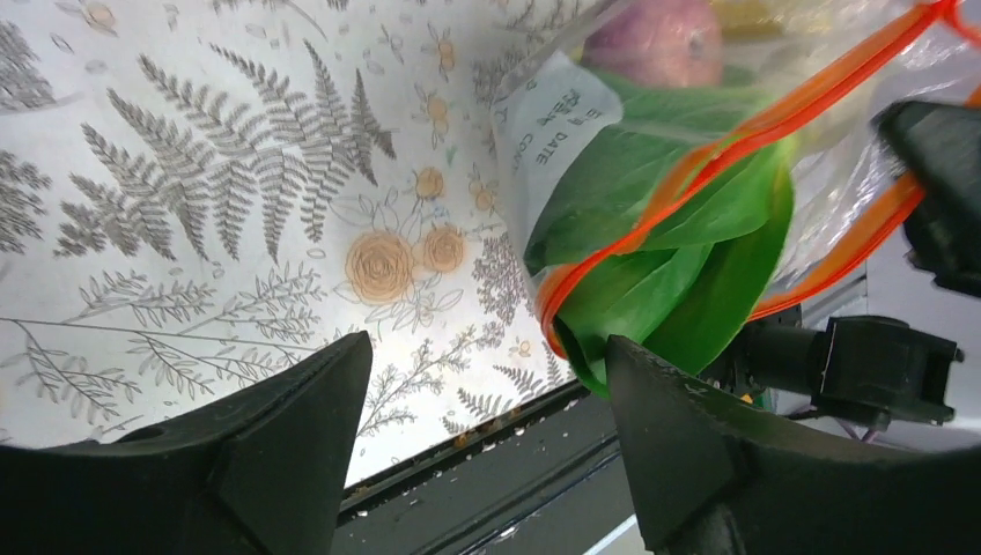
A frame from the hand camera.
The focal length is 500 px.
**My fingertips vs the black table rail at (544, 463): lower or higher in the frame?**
The fingertips are higher in the frame.

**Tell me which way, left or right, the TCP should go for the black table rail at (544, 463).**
It's right for the black table rail at (544, 463).

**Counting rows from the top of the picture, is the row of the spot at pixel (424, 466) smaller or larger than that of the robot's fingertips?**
The row number is larger for the spot at pixel (424, 466).

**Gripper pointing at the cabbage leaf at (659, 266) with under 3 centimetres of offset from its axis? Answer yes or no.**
no

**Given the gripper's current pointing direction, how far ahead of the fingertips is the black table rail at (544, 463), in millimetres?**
Around 47 millimetres to go.

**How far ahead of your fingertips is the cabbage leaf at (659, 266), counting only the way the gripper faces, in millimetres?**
Around 25 millimetres forward.

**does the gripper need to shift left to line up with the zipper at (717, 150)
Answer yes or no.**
no

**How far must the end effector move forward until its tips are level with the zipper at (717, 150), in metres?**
About 0.034 metres, forward only.

